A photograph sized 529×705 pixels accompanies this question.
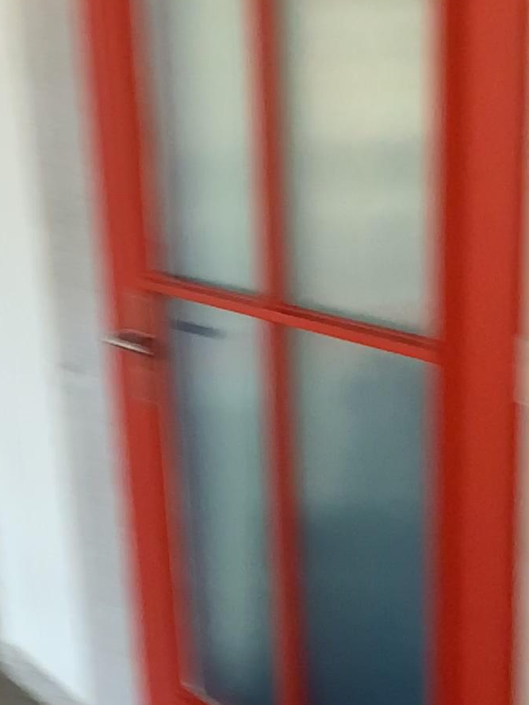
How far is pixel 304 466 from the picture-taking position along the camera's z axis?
82.4 inches

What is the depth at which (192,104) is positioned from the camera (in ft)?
7.00

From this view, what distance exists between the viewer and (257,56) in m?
1.95

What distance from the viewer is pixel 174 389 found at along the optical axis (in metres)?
2.62

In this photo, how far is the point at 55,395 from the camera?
2565mm

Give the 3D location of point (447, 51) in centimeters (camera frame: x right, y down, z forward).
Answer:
(22, -37, 162)

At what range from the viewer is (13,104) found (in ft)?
8.13

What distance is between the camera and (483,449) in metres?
1.60

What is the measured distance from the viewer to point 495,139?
1.48 metres

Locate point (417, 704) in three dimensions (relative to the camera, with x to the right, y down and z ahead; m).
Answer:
(0.23, 0.53, 1.91)

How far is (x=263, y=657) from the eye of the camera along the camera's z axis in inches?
90.6

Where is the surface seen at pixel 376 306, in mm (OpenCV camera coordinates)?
(166, -67, 1933)
